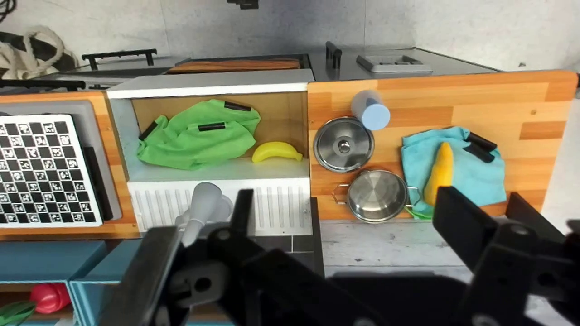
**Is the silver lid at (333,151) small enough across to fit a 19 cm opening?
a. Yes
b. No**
a

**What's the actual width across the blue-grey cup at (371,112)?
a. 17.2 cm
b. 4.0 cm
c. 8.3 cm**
b

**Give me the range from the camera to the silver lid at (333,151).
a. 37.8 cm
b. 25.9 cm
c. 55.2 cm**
c

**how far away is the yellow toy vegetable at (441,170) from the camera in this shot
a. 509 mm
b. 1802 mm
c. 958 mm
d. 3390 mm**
a

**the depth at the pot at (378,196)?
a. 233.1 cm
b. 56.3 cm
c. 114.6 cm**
b

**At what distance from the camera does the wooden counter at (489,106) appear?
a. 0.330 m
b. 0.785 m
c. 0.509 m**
c

